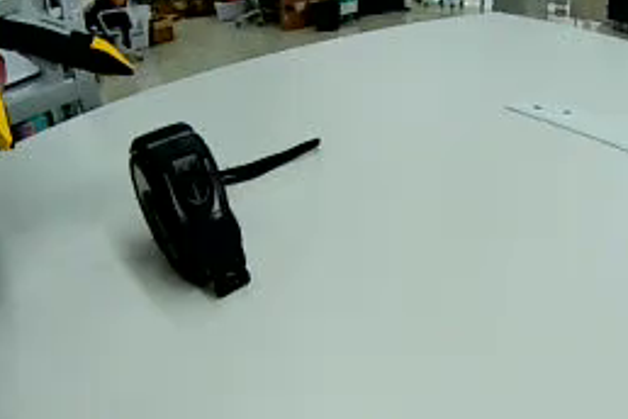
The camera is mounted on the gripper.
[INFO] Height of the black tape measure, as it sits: 8.1 centimeters
